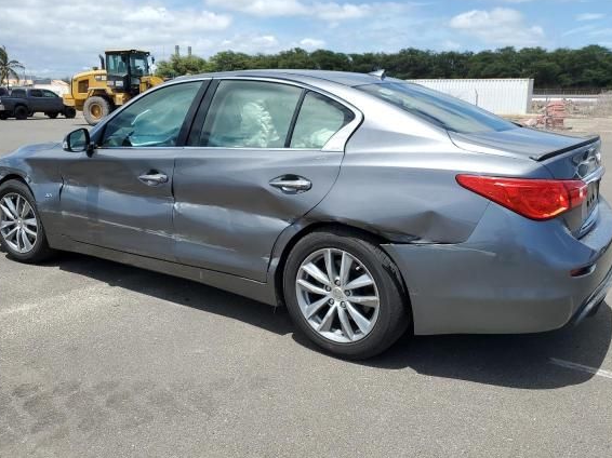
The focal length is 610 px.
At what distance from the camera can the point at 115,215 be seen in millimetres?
4397

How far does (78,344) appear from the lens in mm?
3719

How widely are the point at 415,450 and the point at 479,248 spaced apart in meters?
0.99

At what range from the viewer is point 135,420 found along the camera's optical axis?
289cm

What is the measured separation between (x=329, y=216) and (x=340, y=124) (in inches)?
22.2

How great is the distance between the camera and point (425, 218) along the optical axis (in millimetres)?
3064

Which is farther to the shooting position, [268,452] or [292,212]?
[292,212]

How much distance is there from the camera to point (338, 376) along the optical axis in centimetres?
333

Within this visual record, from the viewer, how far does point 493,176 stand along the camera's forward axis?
2.95 meters

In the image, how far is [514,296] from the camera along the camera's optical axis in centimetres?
298

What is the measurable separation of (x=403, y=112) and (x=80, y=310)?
8.58ft

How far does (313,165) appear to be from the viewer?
343cm

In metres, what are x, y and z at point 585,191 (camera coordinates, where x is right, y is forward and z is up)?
(1.46, 3.19, 0.19)

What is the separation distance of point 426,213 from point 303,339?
125 centimetres

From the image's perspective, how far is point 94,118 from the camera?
2475cm

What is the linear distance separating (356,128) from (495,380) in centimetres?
157

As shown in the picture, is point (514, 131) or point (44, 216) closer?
point (514, 131)

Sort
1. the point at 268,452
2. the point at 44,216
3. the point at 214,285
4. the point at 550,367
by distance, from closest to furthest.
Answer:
the point at 268,452 → the point at 550,367 → the point at 214,285 → the point at 44,216

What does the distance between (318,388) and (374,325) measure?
0.46m

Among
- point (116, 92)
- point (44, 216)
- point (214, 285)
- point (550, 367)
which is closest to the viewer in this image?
point (550, 367)

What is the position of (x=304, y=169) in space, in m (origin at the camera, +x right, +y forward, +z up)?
(-0.01, 3.46, 0.34)

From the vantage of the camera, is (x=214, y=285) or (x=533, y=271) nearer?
(x=533, y=271)

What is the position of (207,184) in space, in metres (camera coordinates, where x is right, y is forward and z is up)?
(-0.63, 3.85, 0.29)
